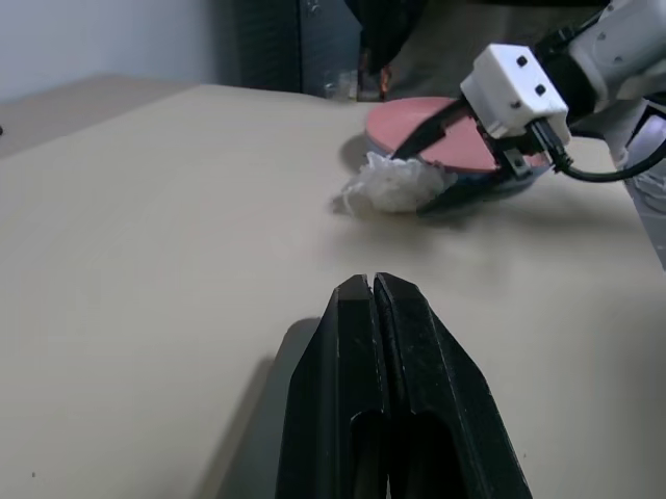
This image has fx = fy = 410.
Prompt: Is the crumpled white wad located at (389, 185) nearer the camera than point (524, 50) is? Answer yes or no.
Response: no

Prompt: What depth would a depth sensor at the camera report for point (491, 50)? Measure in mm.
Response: 226 mm

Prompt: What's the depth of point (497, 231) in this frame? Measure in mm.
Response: 308 mm

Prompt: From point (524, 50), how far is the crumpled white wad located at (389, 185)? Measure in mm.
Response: 121 mm

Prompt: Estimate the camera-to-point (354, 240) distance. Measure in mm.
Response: 295 mm

